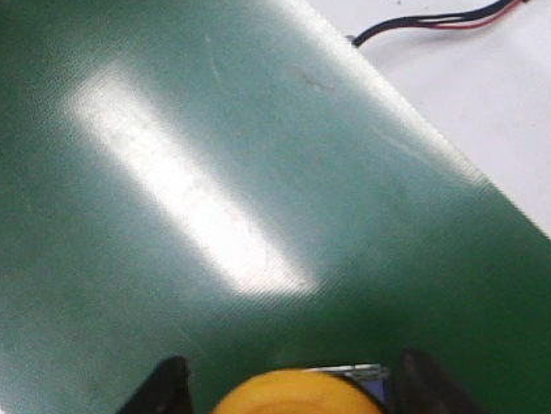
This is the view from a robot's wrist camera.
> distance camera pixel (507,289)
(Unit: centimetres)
~18.5cm
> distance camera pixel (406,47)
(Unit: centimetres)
~27.3cm
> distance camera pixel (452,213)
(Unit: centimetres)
~19.0cm
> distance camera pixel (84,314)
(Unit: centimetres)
~19.0cm
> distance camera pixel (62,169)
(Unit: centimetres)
~19.7cm
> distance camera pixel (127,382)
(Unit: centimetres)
~18.6cm
